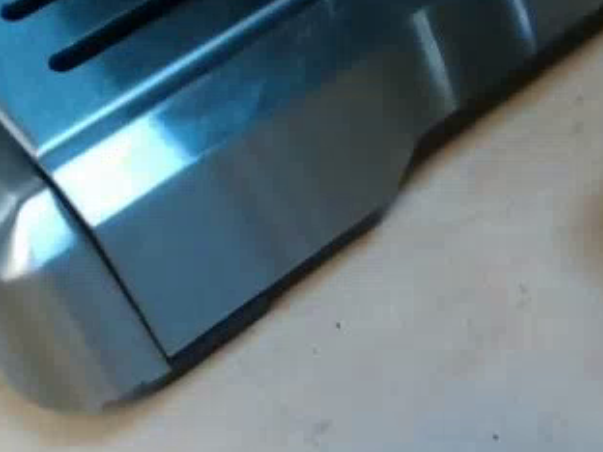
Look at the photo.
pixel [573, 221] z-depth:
24.9 centimetres.
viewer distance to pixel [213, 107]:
20.5 centimetres.
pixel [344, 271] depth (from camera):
24.6 centimetres.
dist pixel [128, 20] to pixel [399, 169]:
5.8 centimetres.
